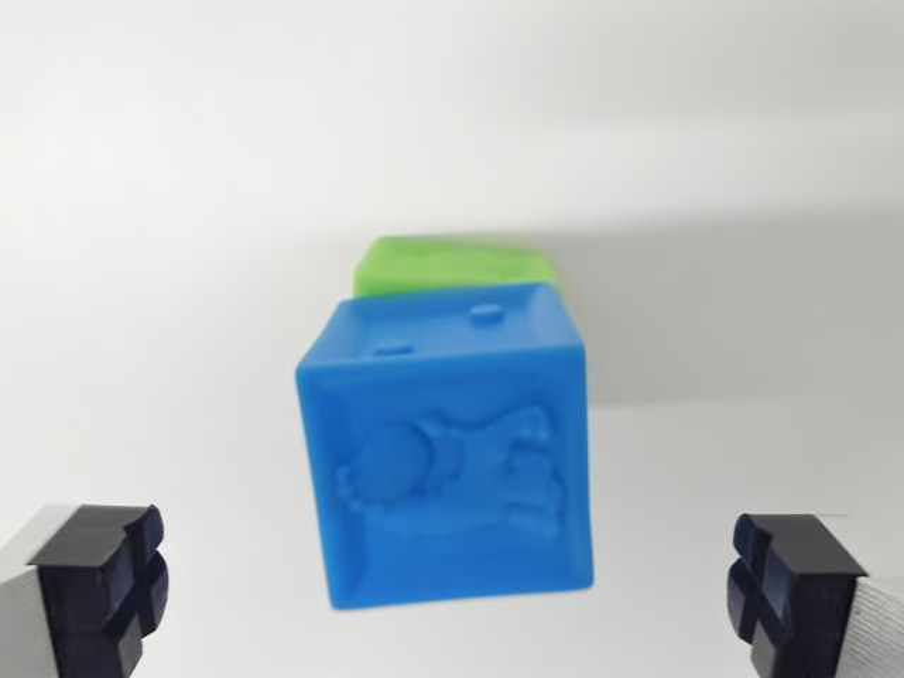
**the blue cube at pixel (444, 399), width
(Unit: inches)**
2.1 in.

